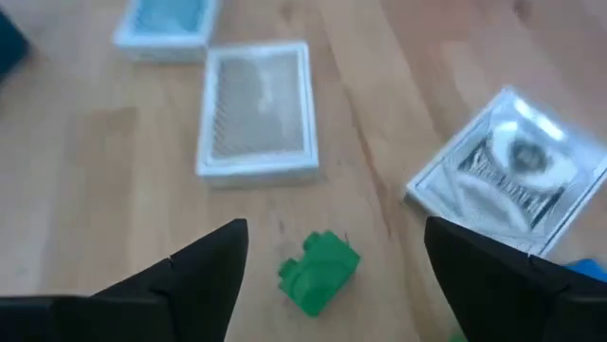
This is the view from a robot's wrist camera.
Depth reading at the small green brick at (x=315, y=275)? Measure in cm. It's 12.8 cm away.
Guess the length of the small green brick at (x=315, y=275). Measure in cm. around 3.2 cm
The small green brick at (x=315, y=275): how wide? Measure in cm. That'd be about 2.0 cm.
